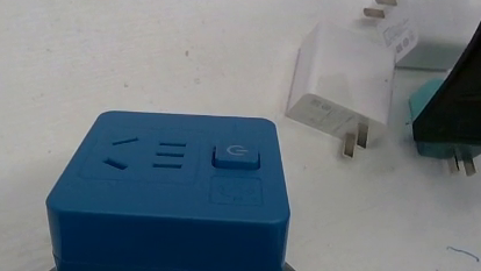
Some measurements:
Query: To push the blue socket cube at (167, 204) toward the white charger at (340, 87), which side of the blue socket cube at (167, 204) does my hand go on, right or left, from the camera's view? Format: JSON
Result: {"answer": "left"}
Query: Which edge of the image, right or left, should be trimmed inward to remove the blue socket cube at (167, 204) while keeping the white charger? Format: JSON
Result: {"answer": "left"}
Query: Stretching a string straight from the camera to each, which of the white charger or the blue socket cube at (167, 204) needs more string? Format: JSON
Result: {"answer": "the white charger"}
